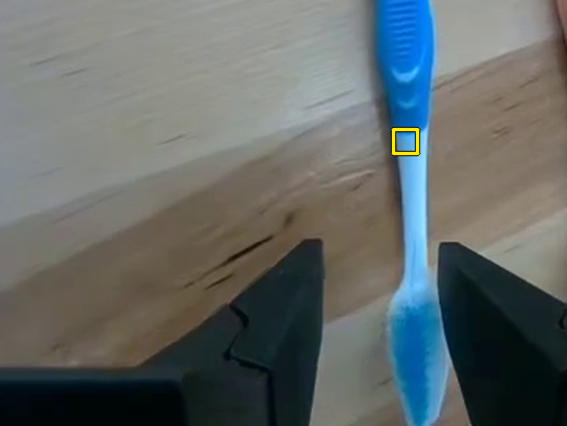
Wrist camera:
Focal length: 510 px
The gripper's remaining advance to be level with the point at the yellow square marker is 0.4 in.
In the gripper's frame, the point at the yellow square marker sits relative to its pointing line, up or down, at 1.0 in up.
